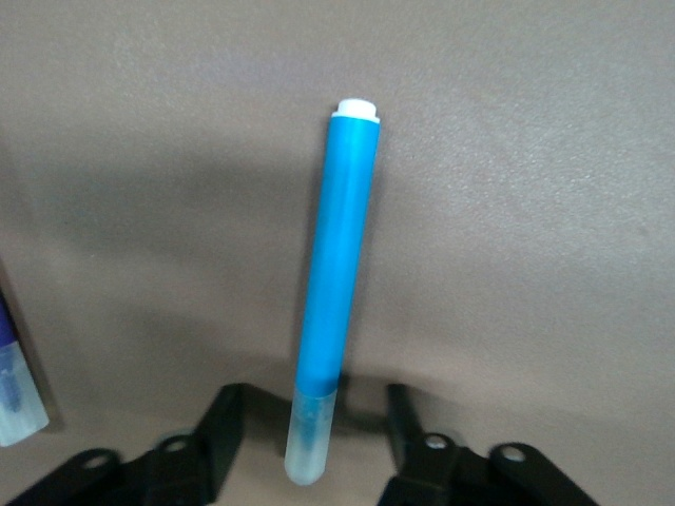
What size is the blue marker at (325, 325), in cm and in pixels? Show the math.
Physical size ≈ 13.6 cm
Edges: (303, 483), (358, 99)
Apparent size = sqrt((358 - 303)^2 + (483 - 99)^2) = 388 px
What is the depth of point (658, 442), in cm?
15.1
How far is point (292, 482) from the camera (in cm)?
16.2
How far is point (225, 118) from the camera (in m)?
0.137
